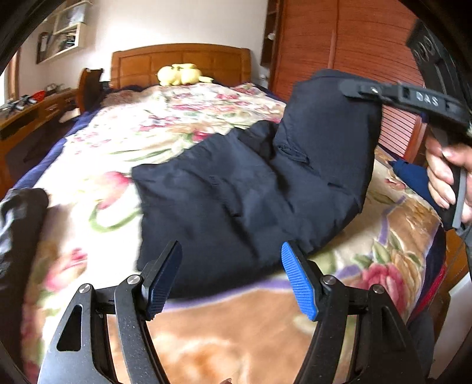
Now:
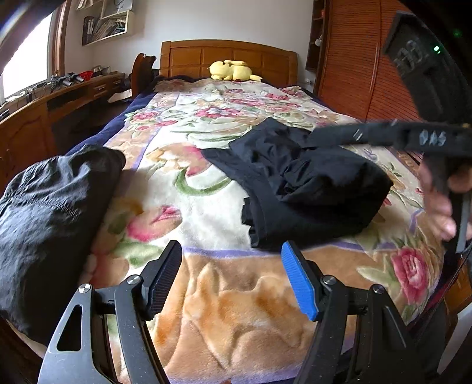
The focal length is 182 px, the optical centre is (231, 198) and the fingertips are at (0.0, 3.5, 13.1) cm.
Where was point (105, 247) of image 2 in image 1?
[32, 297]
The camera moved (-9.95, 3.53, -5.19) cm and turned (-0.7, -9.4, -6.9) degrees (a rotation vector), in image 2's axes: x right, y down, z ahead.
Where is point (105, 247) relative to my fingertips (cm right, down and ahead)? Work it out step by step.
Same point in image 1: (32, 297)
Lens distortion: too large to triangulate
Depth: about 19.3 cm
Right of the camera: about -16.8 cm
Down from the camera: about 6.5 cm
From the fingertips = (right, down, depth) - fingertips = (-16.8, 6.5, 19.3) - (0.0, 3.5, 13.1) = (-16.8, 3.0, 6.2) cm
If I closed now, would that point be between the fingertips? no
